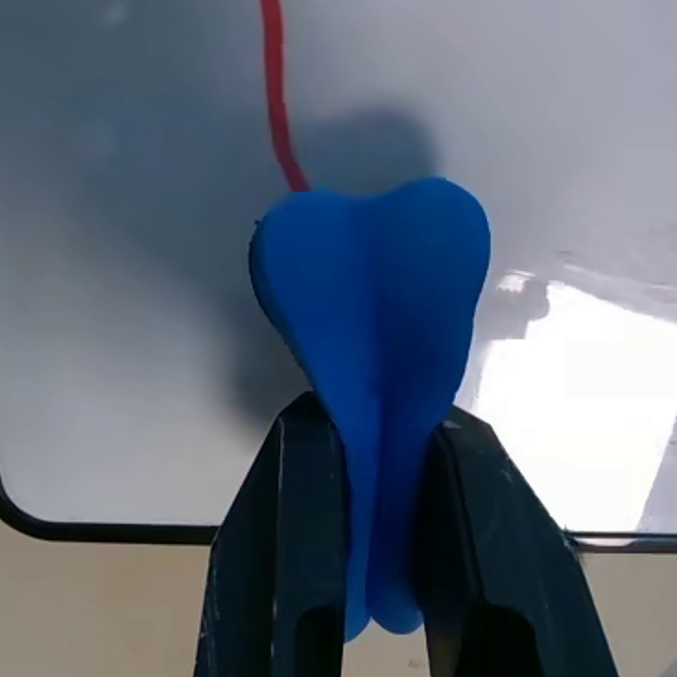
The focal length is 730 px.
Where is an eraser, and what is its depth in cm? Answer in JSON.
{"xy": [373, 325], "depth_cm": 10.5}
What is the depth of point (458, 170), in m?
0.12
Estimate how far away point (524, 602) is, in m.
0.08
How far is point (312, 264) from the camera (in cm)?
10.2
